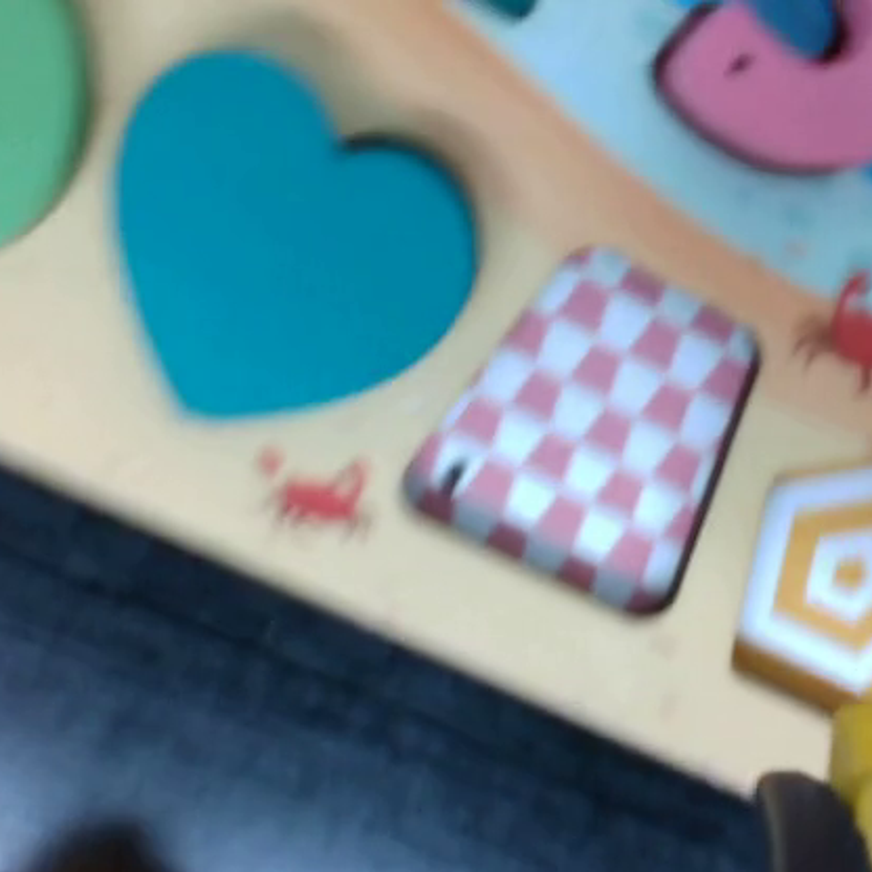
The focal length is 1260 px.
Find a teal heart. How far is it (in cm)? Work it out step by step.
Pixel: (281, 233)
Edge pixels: (238, 52), (347, 395)
Size in the image = sqrt((347 - 238)^2 + (395 - 52)^2) = 360 px
Physical size: about 3.1 cm
Depth = focal length * physical size / size in the image = 1260 * 3.1 / 360 = 10.8 cm
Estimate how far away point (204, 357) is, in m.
0.117
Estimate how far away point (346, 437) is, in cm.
12.6
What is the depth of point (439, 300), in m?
0.118
